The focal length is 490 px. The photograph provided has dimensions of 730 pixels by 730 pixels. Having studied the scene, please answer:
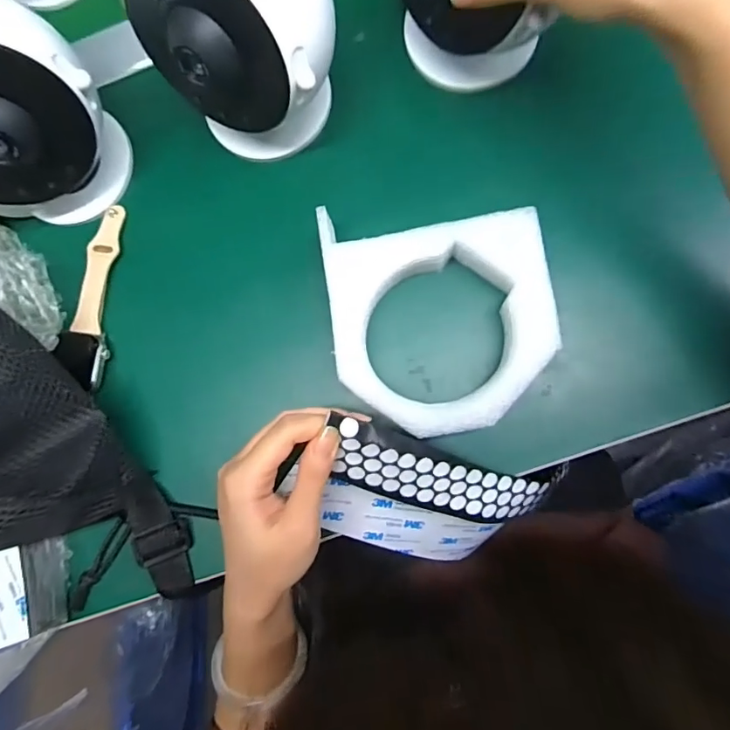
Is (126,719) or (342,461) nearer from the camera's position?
(342,461)

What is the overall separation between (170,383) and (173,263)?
0.268ft

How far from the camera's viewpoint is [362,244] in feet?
0.927

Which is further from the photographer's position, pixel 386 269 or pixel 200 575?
pixel 200 575

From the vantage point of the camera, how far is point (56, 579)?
30.8cm

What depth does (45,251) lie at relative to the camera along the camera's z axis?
0.362m

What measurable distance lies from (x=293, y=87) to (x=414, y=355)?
0.164 meters

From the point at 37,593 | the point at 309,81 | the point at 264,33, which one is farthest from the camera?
the point at 37,593

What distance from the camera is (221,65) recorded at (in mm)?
257

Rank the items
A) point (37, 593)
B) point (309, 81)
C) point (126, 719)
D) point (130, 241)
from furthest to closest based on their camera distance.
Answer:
1. point (126, 719)
2. point (130, 241)
3. point (37, 593)
4. point (309, 81)

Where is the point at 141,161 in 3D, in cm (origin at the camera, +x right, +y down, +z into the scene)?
(-15.4, -14.1, 34.2)

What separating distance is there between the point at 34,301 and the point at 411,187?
0.260 meters

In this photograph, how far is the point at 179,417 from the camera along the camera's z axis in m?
0.325

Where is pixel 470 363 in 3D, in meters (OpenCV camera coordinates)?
(0.066, -0.001, 0.311)

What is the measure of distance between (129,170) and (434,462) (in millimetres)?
285

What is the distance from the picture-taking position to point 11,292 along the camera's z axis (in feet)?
0.986

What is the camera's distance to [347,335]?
0.930 ft

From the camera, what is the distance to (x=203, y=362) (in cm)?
32.9

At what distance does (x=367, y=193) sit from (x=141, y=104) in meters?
0.166

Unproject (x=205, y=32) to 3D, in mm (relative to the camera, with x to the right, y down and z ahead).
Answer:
(-79, -166, 246)

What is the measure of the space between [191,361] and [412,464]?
0.164 metres

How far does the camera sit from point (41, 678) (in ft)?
3.435
